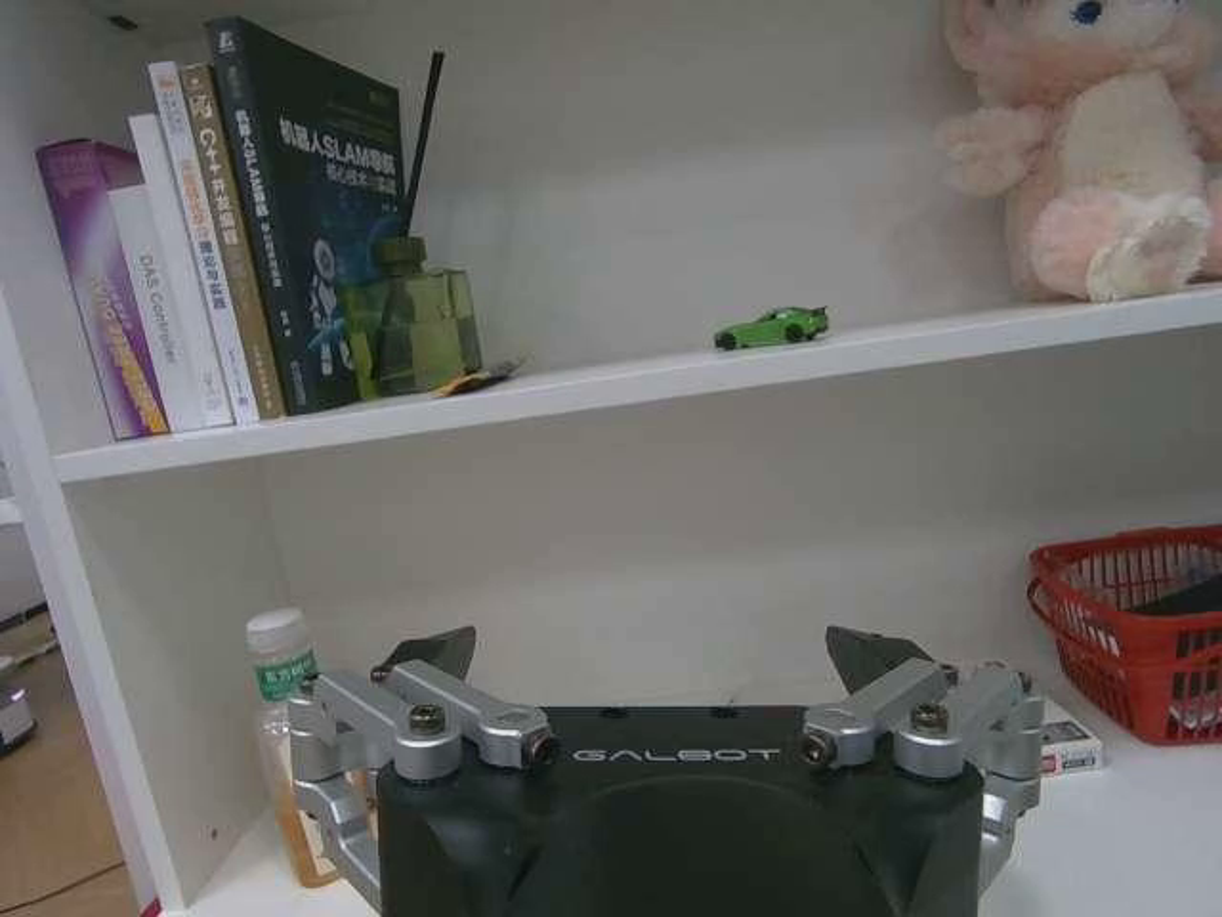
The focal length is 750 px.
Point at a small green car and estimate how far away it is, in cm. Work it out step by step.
Pixel: (772, 329)
Edges: (715, 334), (827, 321)
Apparent size = sqrt((827 - 715)^2 + (334 - 321)^2) = 113 px
Real size: about 7.9 cm
Depth = focal length * real size / apparent size = 750 * 7.9 / 113 = 52.4 cm
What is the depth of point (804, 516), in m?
0.72
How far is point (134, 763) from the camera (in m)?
0.53
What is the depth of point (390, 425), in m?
0.47
